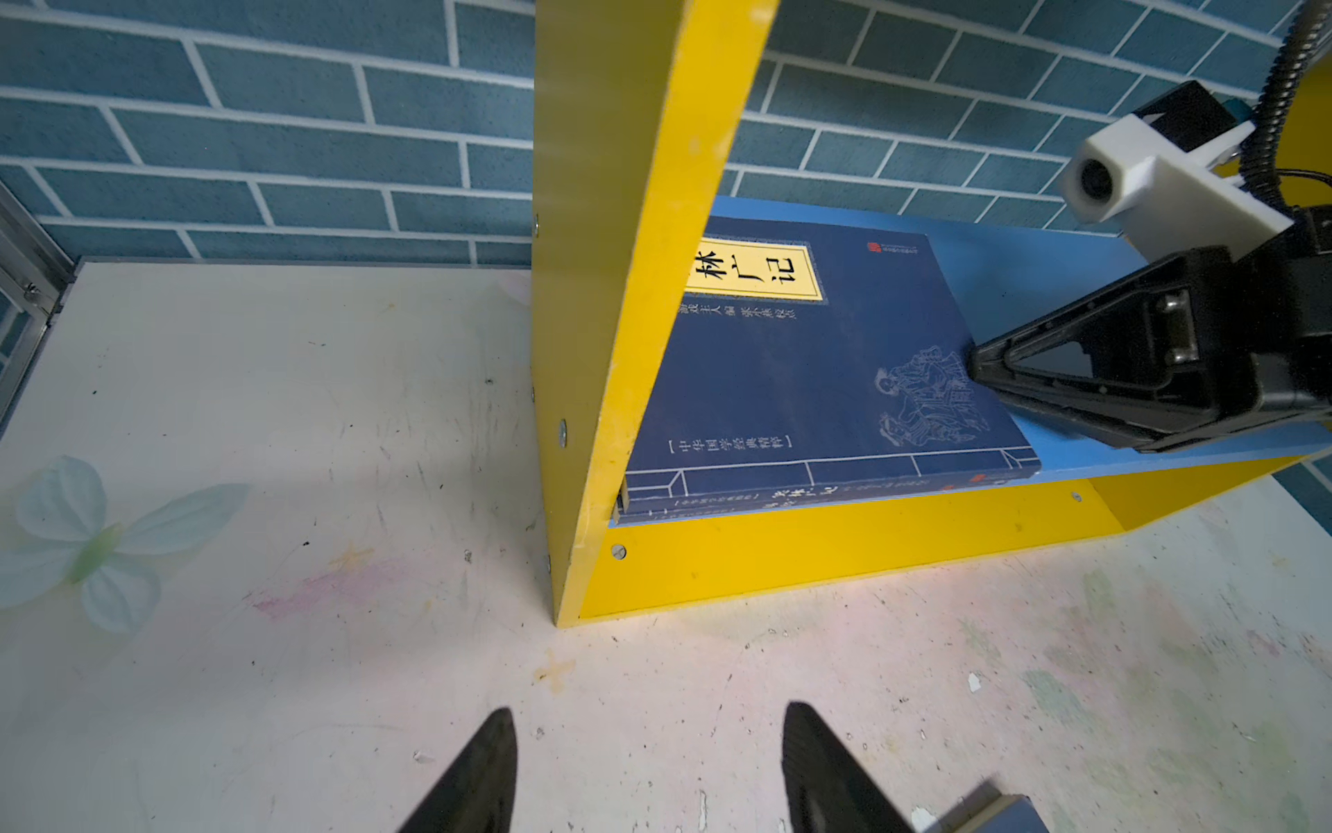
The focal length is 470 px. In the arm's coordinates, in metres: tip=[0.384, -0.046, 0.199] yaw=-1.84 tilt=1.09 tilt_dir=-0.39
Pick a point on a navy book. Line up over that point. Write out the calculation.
Navy book: pixel (830, 375)
Spot straight below the gripper: (566, 777)
Gap right in the image ≈ 0.082 m
Gap up in the image ≈ 0.122 m
Image right, in the arm's axes = (cos(yaw), sin(yaw)) = (cos(-1.84), sin(-1.84)) = (-0.266, -0.964)
Image up, in the arm's axes = (-sin(yaw), cos(yaw)) = (0.964, -0.266)
Move = gap right × image right + gap up × image up = 0.082 × (-0.266, -0.964) + 0.122 × (0.964, -0.266) = (0.096, -0.112) m
Target = tip + move = (0.384, -0.046) + (0.096, -0.112) = (0.480, -0.158) m
Length of the move = √(0.096² + (-0.112)²) = 0.148 m
Lined up already (within 0.02 m)? 0.148 ≥ 0.02, so no
